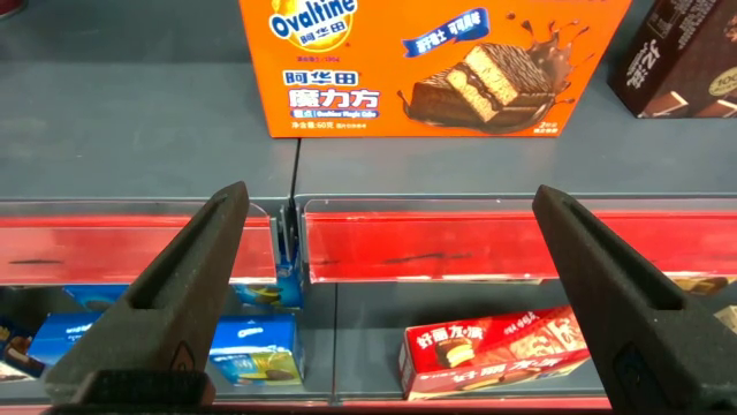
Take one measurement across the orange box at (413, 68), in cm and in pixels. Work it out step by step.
Physical span ≈ 17.6 cm
Edges: (256, 68), (594, 68)
Apparent span = 594 − 256 = 338 px
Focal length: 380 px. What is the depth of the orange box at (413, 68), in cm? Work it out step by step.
Distance = focal length × physical span ÷ apparent span = 380 × 17.6 ÷ 338 = 19.8 cm
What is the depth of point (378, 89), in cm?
20.4
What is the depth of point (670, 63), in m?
0.217
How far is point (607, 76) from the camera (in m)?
0.272
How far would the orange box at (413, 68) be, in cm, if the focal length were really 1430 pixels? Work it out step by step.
Distance = focal length × physical span ÷ apparent span = 1430 × 17.6 ÷ 338 = 74.5 cm
